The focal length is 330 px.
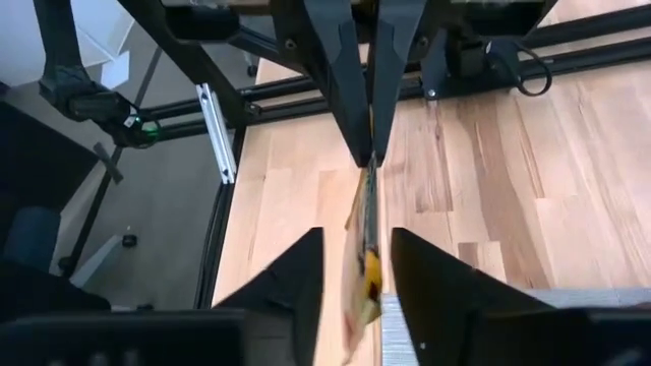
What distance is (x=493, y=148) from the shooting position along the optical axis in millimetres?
417

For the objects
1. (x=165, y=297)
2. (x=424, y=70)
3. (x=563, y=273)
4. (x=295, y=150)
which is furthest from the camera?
(x=165, y=297)

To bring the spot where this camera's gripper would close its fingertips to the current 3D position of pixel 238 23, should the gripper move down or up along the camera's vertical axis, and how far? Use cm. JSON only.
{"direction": "up", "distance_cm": 10.2}

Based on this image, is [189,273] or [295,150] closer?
[295,150]

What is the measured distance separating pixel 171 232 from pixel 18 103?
2.513 m

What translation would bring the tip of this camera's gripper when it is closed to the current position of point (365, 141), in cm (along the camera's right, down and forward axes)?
(0.2, -3.4, 0.9)

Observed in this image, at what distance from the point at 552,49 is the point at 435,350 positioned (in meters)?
0.516

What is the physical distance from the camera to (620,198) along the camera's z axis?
348mm

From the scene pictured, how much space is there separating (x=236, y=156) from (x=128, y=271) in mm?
1444

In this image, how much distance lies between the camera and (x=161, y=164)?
1916mm

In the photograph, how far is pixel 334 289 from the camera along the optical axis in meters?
0.398

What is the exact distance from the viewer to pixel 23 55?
2658 mm

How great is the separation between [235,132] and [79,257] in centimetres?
177.2

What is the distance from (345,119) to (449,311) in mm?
76

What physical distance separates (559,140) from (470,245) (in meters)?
0.172

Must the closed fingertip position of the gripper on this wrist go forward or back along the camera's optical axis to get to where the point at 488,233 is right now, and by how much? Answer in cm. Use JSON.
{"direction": "forward", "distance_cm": 26.4}

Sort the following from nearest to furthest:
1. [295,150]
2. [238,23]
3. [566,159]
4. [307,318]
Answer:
[307,318] → [238,23] → [566,159] → [295,150]

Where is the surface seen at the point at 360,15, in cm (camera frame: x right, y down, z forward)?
(1.2, -7.2, 14.2)

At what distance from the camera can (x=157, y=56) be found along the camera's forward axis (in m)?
2.529

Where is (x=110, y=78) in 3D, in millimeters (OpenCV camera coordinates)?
(-1756, -834, 2594)

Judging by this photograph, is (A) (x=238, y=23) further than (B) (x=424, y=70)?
No

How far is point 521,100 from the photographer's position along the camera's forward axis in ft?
1.430

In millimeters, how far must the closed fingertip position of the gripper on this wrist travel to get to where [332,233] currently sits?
327

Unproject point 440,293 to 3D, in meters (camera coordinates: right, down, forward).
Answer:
(0.023, 0.023, 0.069)

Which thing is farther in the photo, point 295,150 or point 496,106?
point 295,150

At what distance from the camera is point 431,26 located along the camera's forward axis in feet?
0.486

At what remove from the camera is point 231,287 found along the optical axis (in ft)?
1.450
